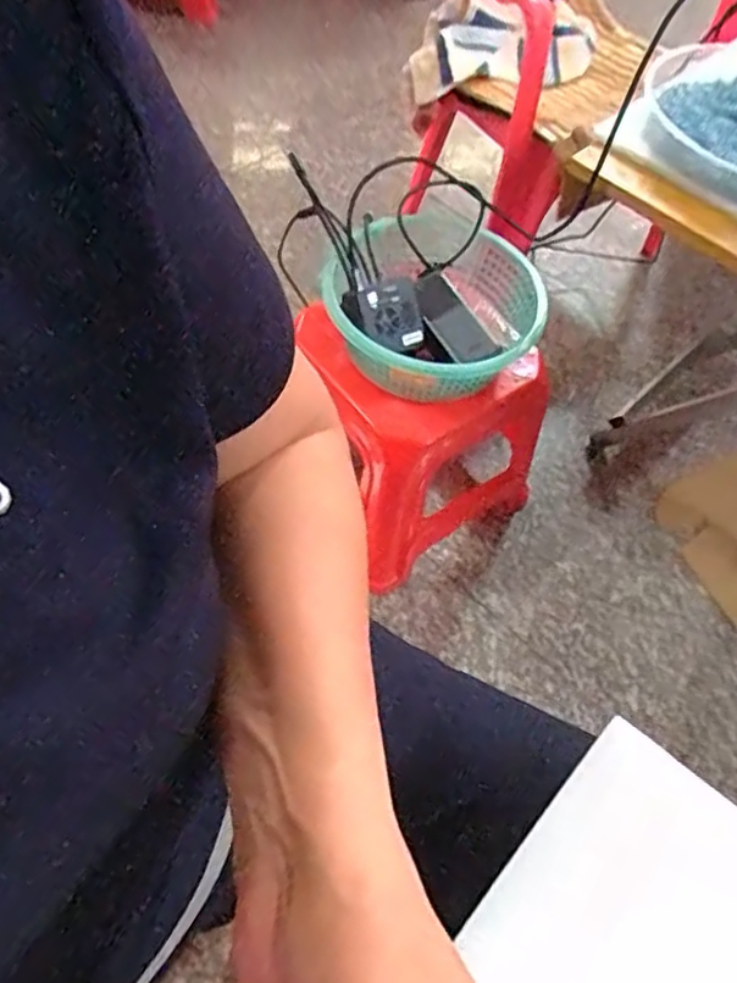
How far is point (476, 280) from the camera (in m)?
0.79
